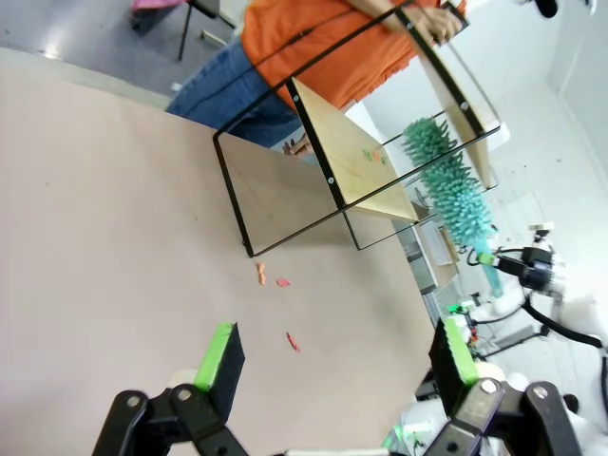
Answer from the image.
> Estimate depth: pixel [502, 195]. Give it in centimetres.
roughly 376.1 centimetres
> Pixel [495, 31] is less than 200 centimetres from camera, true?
no
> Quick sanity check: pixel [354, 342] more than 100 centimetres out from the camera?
no
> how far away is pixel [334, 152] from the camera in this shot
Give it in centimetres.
roughly 44.3 centimetres
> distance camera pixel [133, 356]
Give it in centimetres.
roughly 27.4 centimetres
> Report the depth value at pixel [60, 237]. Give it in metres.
roughly 0.258 metres
